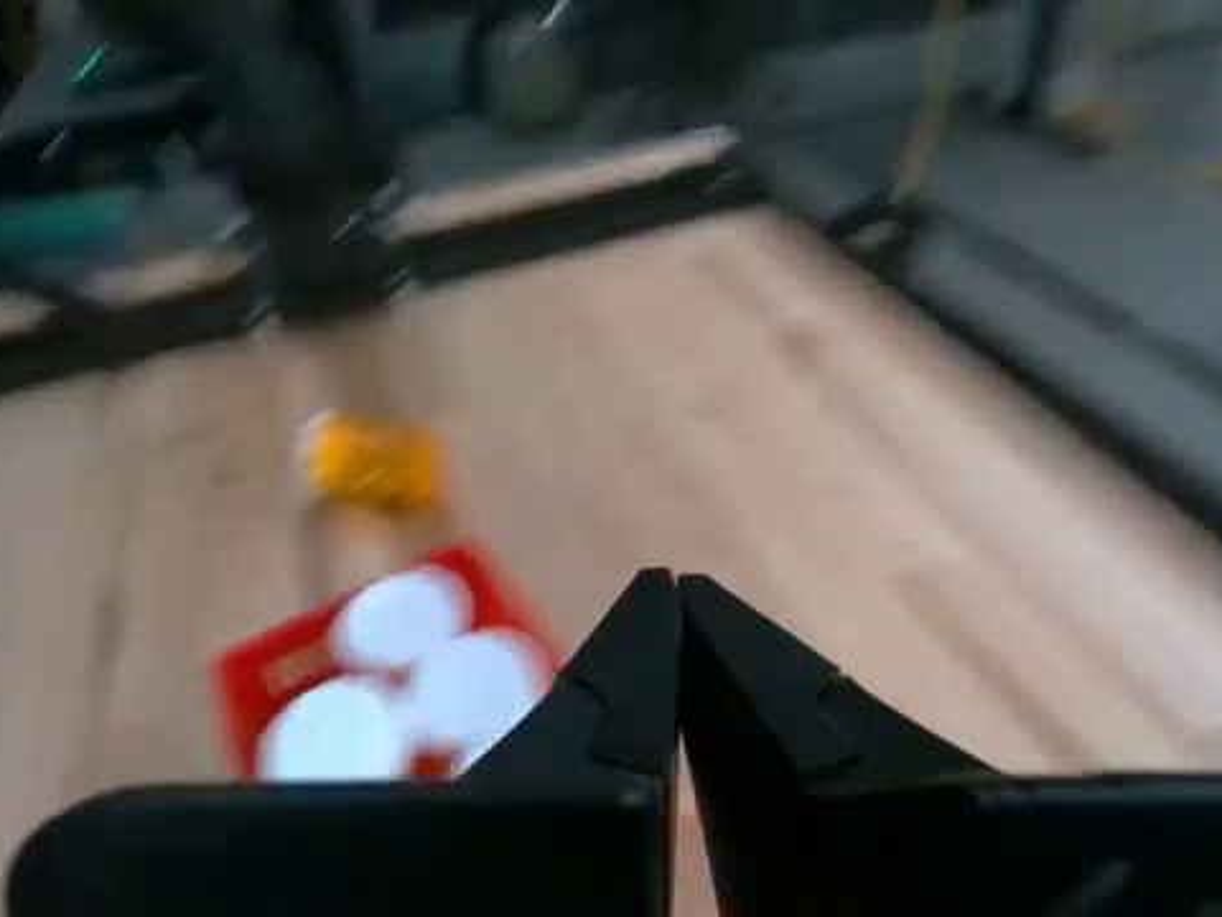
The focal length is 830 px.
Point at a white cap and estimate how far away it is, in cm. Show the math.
Position in the image: (334, 737)
Opposite edges: (266, 729), (406, 729)
Span in pixels = 406 − 266 = 140 px
True span ≈ 4.6 cm
Depth = focal length × true span ÷ span in pixels = 830 × 4.6 ÷ 140 = 27.3 cm
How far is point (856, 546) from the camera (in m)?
0.402
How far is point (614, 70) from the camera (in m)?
3.535
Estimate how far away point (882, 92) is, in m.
3.366
